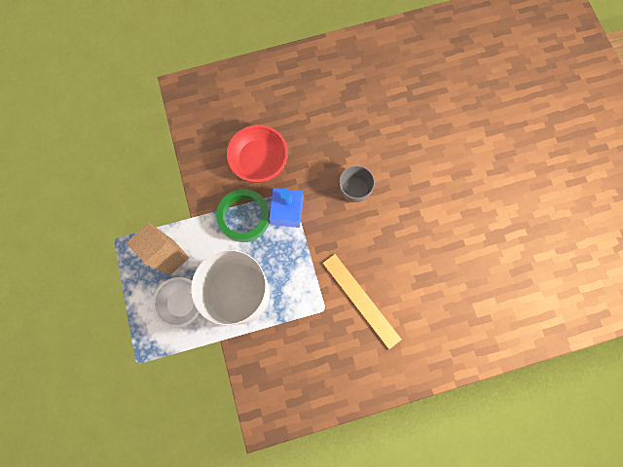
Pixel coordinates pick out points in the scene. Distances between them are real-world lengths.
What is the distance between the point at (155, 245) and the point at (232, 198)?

around 7.5 inches

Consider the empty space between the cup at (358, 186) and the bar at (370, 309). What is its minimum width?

around 4.2 inches

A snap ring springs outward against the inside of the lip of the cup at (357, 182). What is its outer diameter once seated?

around 2.5 inches

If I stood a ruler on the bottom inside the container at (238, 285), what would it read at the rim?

around 4.3 inches

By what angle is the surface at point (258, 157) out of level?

around 0°

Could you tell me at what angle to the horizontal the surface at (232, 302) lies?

around 0°

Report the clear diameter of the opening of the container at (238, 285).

around 4.8 inches

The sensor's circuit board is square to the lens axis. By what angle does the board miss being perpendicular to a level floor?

around 76°

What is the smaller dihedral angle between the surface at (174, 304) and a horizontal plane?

around 0°

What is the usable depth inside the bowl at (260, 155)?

around 1.0 inches

